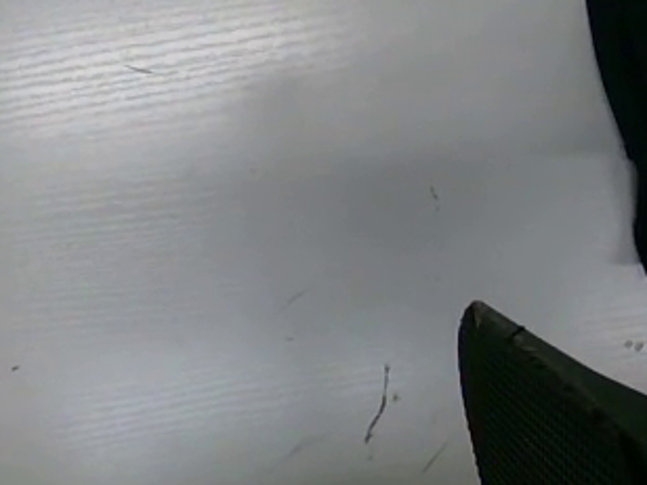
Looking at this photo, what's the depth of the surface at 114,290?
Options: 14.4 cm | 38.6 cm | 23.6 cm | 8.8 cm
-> 38.6 cm
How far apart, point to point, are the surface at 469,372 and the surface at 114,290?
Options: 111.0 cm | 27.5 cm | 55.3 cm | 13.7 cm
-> 27.5 cm
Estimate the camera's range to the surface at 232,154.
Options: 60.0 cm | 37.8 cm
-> 37.8 cm
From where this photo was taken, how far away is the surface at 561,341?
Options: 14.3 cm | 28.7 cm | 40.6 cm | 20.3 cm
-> 40.6 cm
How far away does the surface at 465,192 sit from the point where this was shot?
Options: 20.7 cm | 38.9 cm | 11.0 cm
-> 38.9 cm
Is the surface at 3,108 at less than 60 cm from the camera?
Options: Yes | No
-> Yes
